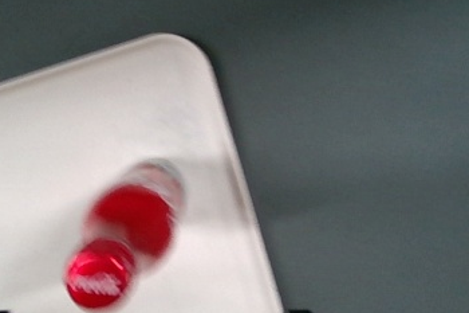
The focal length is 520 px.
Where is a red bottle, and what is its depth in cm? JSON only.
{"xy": [129, 227], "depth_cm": 25.0}
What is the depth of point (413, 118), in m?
0.367
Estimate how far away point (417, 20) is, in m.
0.360
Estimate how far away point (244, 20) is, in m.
0.365
